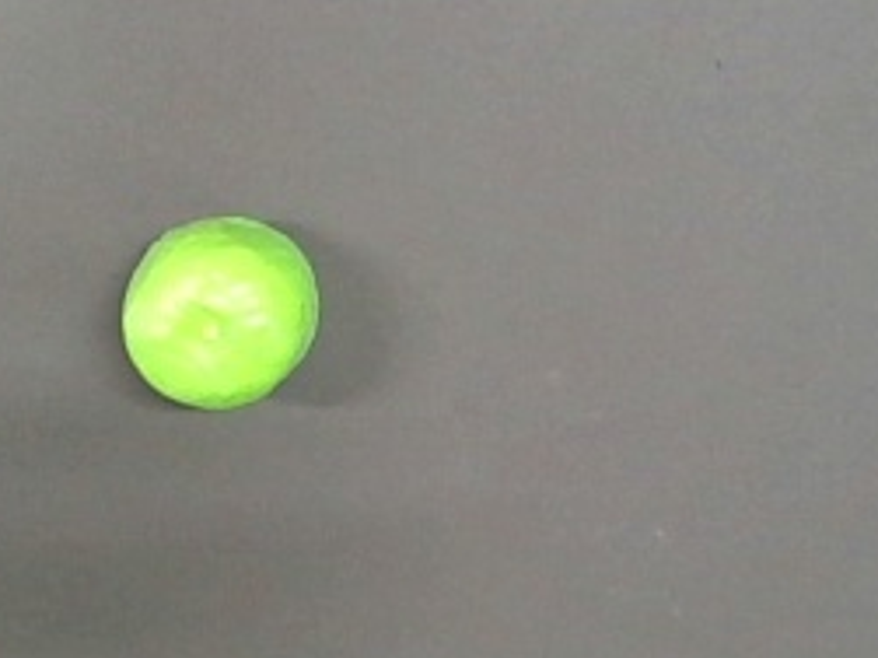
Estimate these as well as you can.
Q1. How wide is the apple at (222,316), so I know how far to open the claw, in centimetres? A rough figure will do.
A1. About 8 centimetres.

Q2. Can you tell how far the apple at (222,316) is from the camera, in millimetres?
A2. Somewhere near 510 millimetres.

